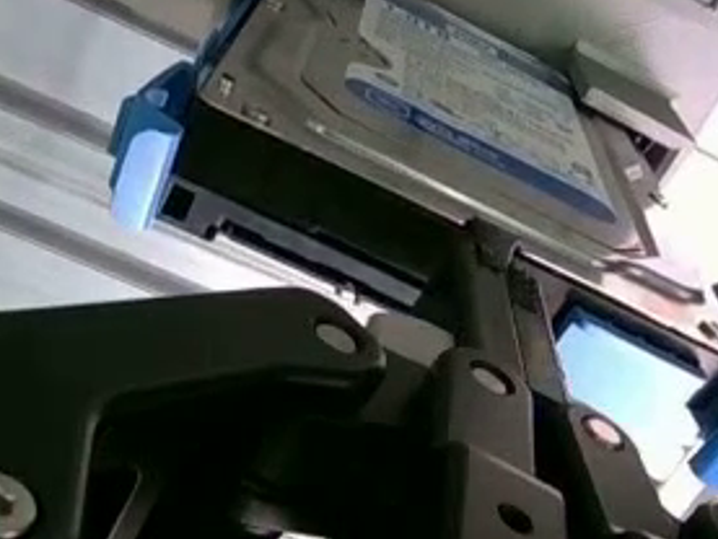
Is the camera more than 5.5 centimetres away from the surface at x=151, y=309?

Yep.

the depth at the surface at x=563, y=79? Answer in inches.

Approximately 11.2 inches.

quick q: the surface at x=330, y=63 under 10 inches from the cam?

Yep.

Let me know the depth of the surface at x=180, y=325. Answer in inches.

Approximately 4.1 inches.

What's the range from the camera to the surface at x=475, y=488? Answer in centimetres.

Approximately 9.4 centimetres.

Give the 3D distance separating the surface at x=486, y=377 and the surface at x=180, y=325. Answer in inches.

Approximately 1.5 inches.

